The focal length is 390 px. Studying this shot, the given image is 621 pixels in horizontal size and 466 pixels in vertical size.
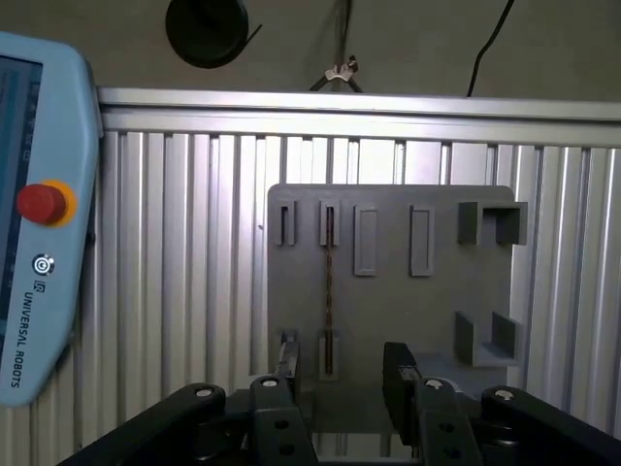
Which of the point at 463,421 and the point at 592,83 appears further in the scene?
the point at 592,83

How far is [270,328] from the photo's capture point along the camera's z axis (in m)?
0.328

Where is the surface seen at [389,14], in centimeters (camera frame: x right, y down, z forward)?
(22.4, -63.8, 108.7)

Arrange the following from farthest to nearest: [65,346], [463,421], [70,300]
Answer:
1. [65,346]
2. [70,300]
3. [463,421]

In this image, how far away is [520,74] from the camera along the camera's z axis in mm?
1084

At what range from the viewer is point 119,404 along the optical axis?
0.343m

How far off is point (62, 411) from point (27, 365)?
0.208ft

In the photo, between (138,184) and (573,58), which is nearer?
(138,184)

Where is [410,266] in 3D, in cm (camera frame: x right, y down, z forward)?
(8.3, 2.4, 31.7)

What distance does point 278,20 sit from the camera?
3.619 ft

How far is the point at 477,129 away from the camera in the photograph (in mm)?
324

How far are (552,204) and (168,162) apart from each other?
13.14 inches

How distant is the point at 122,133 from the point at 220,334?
195mm

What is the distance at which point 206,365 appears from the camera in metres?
0.339

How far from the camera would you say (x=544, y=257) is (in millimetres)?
328

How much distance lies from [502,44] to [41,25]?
4.425 ft

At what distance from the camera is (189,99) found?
0.324 m

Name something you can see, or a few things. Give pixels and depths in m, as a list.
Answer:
- teach pendant [39, 244]: 0.300 m
- grey holder plate [427, 311]: 0.326 m
